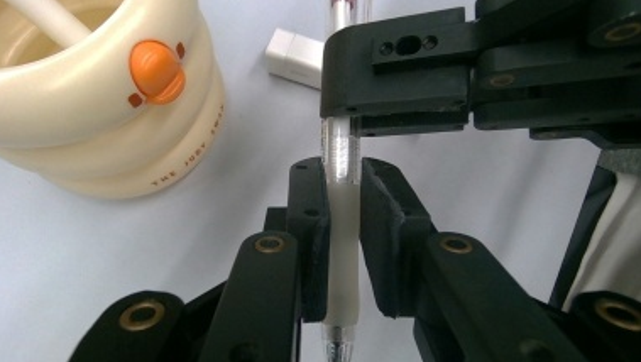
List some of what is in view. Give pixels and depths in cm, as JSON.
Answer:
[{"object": "cream ribbed pen cup", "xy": [85, 110], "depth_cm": 10.9}]

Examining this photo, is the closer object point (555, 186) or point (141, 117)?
point (141, 117)

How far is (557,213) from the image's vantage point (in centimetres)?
21.1

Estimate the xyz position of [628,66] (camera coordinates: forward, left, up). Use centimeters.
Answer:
(8.0, -6.7, 2.5)

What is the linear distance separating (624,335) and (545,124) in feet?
0.248

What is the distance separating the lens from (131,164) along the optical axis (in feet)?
0.486

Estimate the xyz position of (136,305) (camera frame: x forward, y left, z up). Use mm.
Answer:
(62, 32, -21)

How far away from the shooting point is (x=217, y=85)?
0.598 ft

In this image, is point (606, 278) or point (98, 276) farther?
point (606, 278)

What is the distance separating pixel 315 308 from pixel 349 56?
5.9 centimetres

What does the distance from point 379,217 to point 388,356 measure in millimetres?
117

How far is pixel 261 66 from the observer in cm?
21.8

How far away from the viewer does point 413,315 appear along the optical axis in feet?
0.277

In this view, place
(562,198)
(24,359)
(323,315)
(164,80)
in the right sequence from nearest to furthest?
(323,315) → (164,80) → (24,359) → (562,198)

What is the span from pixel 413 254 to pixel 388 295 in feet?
0.038

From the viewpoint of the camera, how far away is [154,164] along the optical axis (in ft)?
0.535

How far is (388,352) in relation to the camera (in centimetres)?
17.8

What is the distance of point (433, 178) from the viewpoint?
209 millimetres
